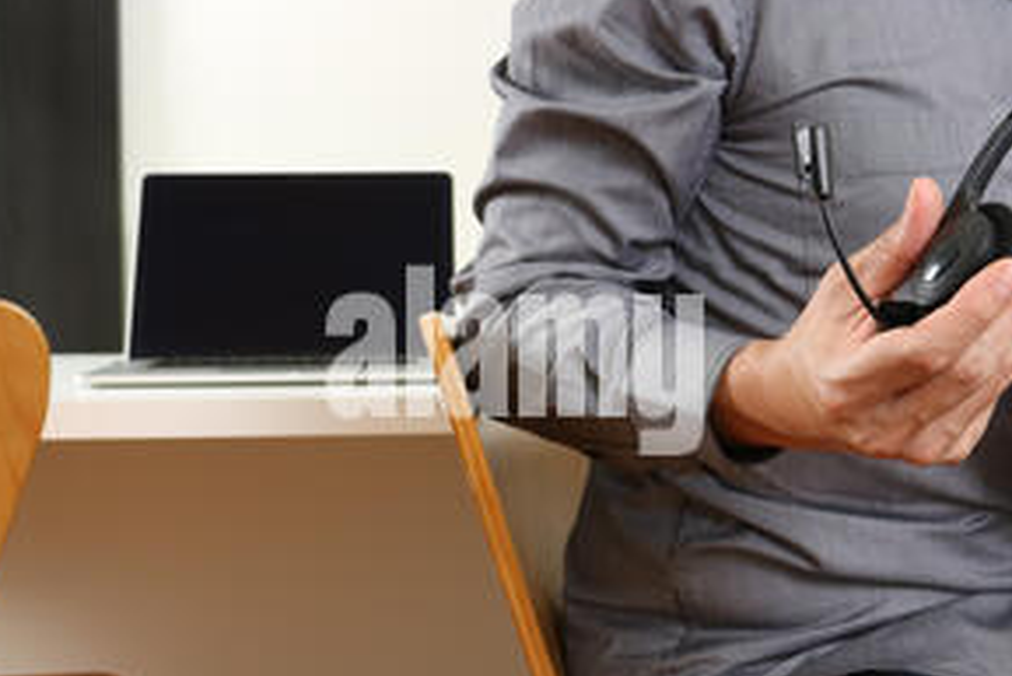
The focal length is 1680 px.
Operator: real length of the laptop at pixel (x=285, y=281)?
A: 0.15 m
B: 0.31 m
C: 0.03 m
D: 0.07 m
Robot: B
Operator: What distance separates the laptop at pixel (x=285, y=281) from the black headset at pixel (x=999, y=225)?
A: 1.30 m
B: 0.44 m
C: 0.63 m
D: 0.91 m
Robot: D
Operator: Work out which of the black headset and the laptop at pixel (x=285, y=281) is closer to the camera.
A: the laptop
B: the black headset
Robot: B
